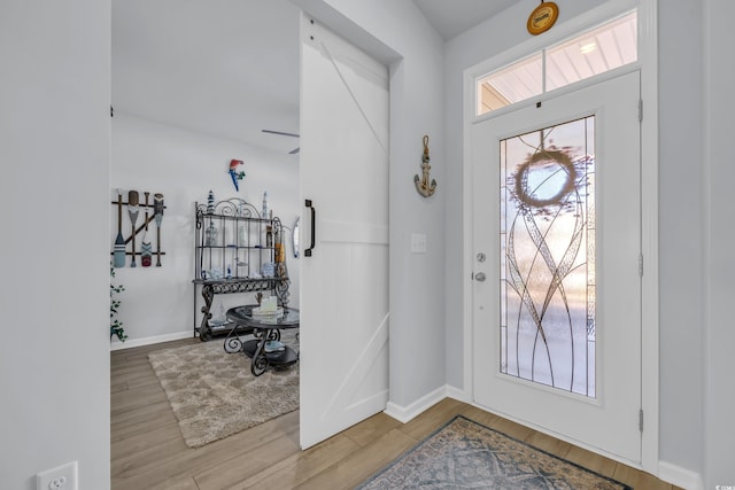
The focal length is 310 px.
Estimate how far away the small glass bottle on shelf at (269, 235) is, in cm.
478.5
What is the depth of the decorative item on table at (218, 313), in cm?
427.7
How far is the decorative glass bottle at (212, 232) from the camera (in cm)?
416.4
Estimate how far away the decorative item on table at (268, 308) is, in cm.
306.4
